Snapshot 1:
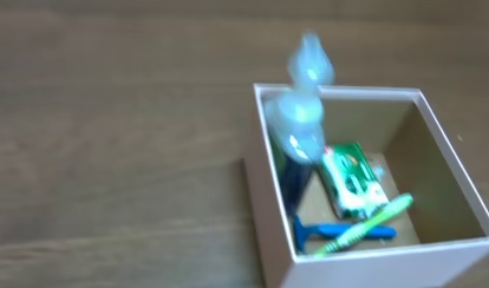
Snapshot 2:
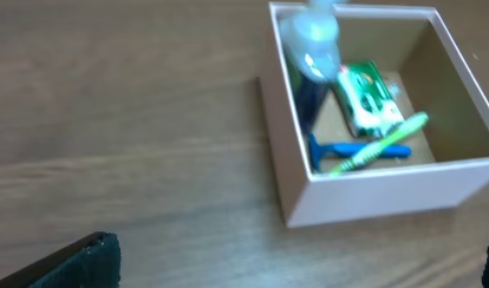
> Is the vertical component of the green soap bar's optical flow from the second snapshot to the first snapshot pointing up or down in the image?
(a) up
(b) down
(b)
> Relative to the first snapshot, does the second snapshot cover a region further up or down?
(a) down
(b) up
(a)
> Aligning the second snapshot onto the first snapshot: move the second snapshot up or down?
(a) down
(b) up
(a)
